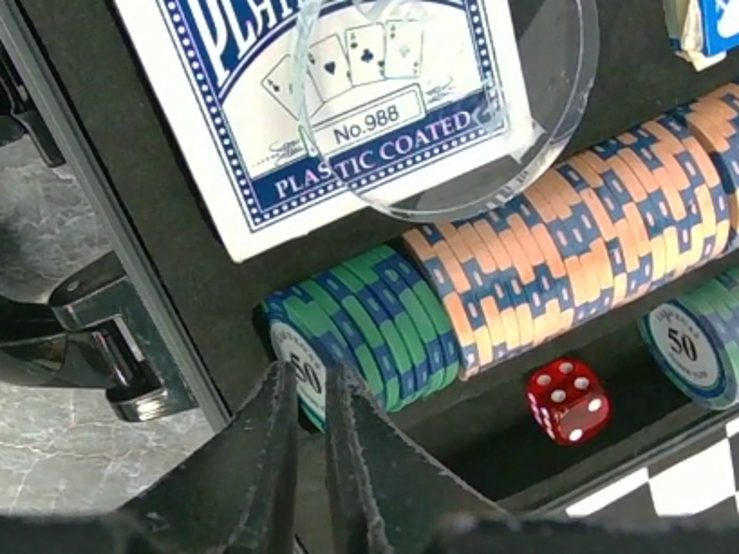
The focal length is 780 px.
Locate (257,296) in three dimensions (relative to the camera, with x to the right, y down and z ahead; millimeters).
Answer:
(-24, 4, 164)

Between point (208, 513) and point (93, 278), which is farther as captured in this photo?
point (93, 278)

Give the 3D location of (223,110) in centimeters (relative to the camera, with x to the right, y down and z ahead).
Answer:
(-2.6, -3.0, 13.9)

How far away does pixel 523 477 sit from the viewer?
0.228 meters

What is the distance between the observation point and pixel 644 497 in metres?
0.329

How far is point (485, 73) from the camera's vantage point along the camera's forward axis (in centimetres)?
14.9

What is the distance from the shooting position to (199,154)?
0.140 metres

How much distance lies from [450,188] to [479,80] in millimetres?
21

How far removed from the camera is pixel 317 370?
0.165 m

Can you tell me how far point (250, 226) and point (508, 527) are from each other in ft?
0.395

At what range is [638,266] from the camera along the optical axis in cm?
17.4

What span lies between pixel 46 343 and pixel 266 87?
0.254ft

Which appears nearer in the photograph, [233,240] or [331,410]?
[331,410]

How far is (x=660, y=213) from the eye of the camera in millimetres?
172

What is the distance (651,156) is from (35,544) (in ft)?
0.544

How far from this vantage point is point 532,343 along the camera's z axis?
0.579ft

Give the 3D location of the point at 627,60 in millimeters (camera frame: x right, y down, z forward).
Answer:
(55, -47, 172)

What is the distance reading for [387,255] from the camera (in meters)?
0.168

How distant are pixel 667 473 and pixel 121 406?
0.793 ft

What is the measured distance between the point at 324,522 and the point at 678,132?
0.128 m

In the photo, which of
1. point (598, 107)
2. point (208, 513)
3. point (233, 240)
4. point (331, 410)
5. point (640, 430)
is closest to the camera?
point (208, 513)

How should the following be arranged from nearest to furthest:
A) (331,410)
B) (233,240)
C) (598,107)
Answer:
(331,410) → (233,240) → (598,107)

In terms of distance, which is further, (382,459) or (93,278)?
(93,278)
